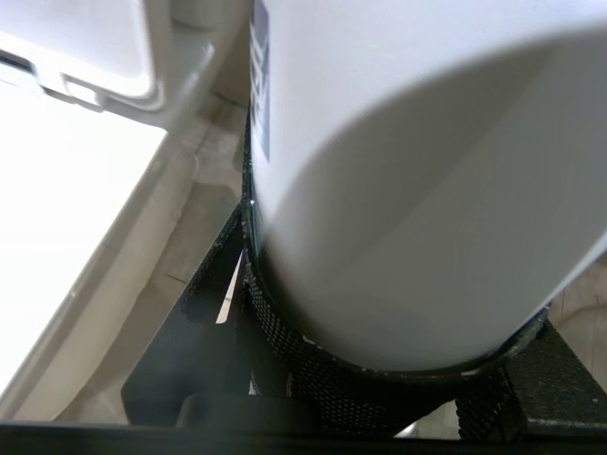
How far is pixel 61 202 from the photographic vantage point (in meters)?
0.292

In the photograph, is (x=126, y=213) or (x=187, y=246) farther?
(x=187, y=246)

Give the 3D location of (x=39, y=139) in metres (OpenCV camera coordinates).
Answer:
(-0.195, -0.065, 0.303)

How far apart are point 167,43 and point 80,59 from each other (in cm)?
6.1

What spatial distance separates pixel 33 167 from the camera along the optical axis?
295 mm

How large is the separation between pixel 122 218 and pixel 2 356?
11.4 cm

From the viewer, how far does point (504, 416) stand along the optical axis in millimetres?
72

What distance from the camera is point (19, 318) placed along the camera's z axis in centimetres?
26.4

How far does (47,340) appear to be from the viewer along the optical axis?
0.278 metres

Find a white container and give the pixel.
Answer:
[442,190]

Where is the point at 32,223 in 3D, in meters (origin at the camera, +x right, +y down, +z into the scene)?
(-0.187, -0.003, 0.283)

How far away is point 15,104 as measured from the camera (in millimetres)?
307

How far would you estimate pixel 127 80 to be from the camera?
284 millimetres

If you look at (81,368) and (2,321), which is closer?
(2,321)

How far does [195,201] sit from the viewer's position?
0.754 metres

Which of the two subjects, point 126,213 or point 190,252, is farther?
point 190,252

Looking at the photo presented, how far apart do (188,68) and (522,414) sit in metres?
0.326

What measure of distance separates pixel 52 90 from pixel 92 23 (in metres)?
0.087
